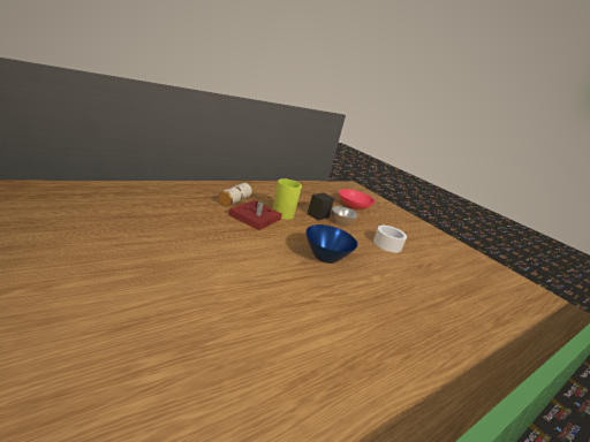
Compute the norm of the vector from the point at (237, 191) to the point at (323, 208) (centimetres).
29.8
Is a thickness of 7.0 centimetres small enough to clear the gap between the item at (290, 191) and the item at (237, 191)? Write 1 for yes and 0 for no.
1
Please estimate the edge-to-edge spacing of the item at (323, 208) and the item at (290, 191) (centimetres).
5.5
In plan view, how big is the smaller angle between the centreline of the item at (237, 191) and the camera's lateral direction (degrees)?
67
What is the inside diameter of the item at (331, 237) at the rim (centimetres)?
14.5
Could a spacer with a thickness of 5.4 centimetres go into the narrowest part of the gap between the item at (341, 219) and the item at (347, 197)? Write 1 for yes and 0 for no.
1
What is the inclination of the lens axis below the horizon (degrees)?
24
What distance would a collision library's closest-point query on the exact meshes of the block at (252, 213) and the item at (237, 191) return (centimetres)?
2.8
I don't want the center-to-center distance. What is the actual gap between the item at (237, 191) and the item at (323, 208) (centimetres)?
21.3
